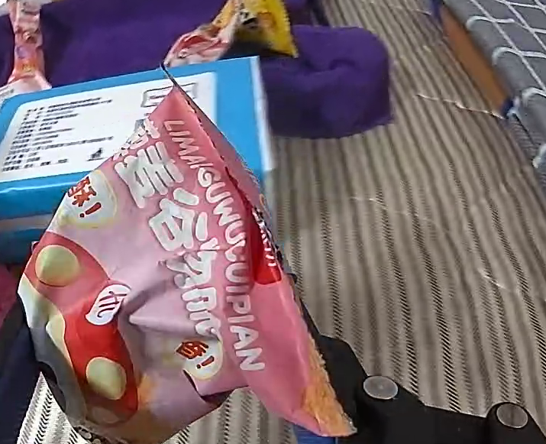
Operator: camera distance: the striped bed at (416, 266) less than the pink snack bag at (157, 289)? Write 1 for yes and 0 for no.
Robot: 0
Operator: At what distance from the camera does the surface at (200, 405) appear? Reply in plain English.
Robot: The camera is separated from the surface at (200, 405) by 9.6 cm.
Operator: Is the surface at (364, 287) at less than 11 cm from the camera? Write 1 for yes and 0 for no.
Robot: 0
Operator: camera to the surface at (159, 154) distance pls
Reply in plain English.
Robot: The camera's distance to the surface at (159, 154) comes out to 9.4 cm.
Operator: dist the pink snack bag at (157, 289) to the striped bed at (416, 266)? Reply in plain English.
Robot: The estimated distance from the striped bed at (416, 266) to the pink snack bag at (157, 289) is 16.1 cm.
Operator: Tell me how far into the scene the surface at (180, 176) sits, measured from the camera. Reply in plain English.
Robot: The camera's distance to the surface at (180, 176) comes out to 9.2 cm.
